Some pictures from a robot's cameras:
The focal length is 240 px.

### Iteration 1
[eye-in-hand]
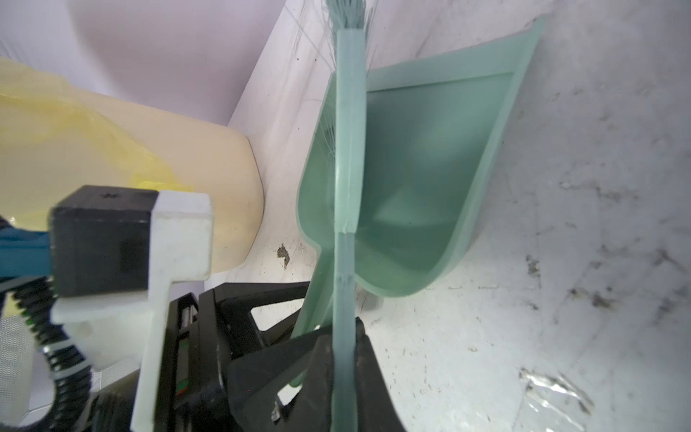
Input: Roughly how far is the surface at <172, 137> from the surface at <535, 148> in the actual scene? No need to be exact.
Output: 34 cm or so.
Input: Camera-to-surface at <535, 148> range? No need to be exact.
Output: About 10 cm from the camera.
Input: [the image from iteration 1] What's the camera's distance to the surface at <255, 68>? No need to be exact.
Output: About 37 cm from the camera.
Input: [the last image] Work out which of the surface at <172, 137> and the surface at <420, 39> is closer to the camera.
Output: The surface at <420, 39>, I think.

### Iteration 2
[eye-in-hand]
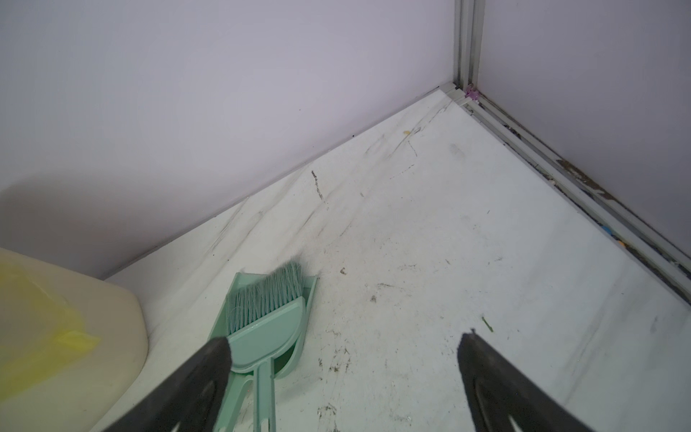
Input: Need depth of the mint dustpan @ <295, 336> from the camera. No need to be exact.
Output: The camera is 29 cm from the mint dustpan @ <295, 336>.
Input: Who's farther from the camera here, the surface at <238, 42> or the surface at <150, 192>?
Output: The surface at <150, 192> is the farther one.
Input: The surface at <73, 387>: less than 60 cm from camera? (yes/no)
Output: Yes.
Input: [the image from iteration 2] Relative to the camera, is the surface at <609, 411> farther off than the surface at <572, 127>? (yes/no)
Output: No.
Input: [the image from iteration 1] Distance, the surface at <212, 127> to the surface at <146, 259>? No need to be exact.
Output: About 32 cm, straight-line.
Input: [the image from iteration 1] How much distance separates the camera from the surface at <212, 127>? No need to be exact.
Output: Around 35 cm.
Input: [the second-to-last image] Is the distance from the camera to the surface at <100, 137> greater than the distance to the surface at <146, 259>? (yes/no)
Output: Yes.
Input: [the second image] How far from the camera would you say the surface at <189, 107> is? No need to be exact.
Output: Close to 37 cm.
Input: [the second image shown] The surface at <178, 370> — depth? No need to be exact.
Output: That's 7 cm.
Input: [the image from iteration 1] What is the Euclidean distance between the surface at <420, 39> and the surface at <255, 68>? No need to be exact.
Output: ~30 cm
